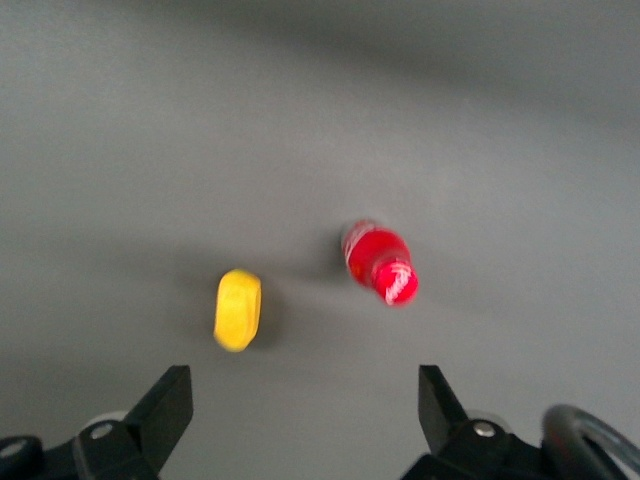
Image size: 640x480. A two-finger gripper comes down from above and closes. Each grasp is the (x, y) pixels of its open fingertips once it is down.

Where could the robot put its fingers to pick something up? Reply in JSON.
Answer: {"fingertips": [[210, 305], [270, 309]]}

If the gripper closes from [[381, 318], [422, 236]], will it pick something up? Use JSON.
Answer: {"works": true}

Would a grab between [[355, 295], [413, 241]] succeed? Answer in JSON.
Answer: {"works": true}

